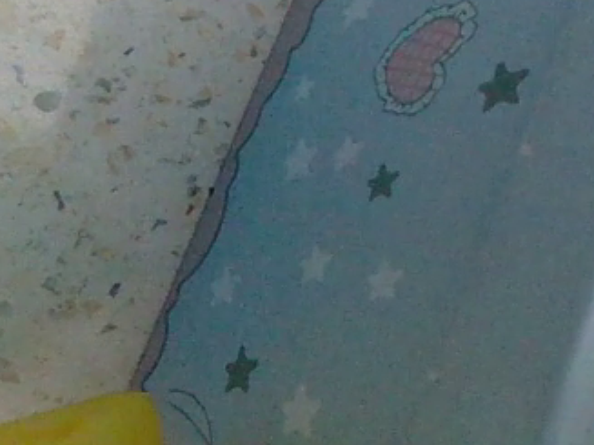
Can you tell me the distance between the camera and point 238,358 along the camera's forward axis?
10.4cm

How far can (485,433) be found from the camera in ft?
0.24

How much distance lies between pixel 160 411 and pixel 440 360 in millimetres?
51

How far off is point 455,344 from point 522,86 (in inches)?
1.21

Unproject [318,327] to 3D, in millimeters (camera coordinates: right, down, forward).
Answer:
(3, 14, 94)

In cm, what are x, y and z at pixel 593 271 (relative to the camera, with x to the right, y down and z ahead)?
(2.9, 0.5, 6.8)

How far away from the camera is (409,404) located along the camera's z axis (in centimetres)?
8.0

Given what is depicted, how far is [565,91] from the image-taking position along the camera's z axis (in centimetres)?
7.5

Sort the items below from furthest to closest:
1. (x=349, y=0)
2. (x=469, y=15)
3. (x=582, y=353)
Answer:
1. (x=349, y=0)
2. (x=469, y=15)
3. (x=582, y=353)

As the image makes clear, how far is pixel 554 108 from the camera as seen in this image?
75 mm

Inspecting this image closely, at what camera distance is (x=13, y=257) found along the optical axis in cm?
10.9

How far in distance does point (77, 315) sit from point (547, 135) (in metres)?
0.08

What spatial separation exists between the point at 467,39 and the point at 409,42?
0.035 feet

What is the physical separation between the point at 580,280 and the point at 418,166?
1.09 inches

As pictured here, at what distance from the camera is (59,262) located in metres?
0.11

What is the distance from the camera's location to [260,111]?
0.12 meters

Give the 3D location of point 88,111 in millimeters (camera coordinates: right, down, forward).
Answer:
(-31, -17, 110)

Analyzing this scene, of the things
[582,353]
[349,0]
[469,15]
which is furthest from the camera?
[349,0]

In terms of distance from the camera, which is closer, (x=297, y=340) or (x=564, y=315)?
(x=564, y=315)

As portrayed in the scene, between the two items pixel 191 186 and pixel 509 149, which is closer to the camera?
pixel 509 149

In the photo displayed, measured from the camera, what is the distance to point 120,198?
0.381 feet

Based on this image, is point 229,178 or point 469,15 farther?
point 229,178

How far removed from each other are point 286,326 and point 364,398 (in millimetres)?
18
